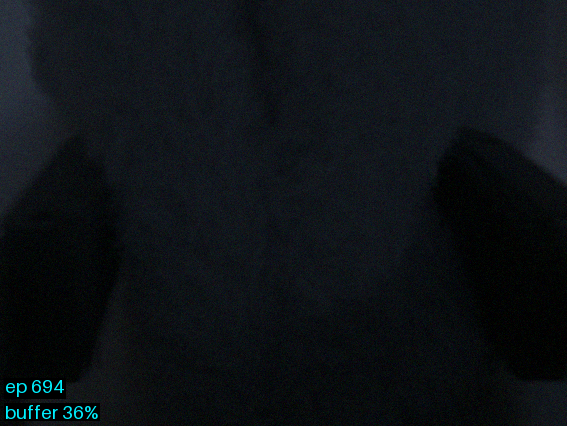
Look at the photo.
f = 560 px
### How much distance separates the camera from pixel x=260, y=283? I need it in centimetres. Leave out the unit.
8.5

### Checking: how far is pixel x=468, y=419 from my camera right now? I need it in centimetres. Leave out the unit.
9.0

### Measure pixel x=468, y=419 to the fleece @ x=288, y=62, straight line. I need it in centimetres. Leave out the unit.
6.1

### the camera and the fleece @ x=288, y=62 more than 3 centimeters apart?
yes

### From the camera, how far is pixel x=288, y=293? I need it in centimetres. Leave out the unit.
8.6

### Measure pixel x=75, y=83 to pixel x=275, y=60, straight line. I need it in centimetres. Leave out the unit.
3.1

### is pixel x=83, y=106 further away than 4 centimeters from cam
yes

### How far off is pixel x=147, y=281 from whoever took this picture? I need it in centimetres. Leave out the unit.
8.5

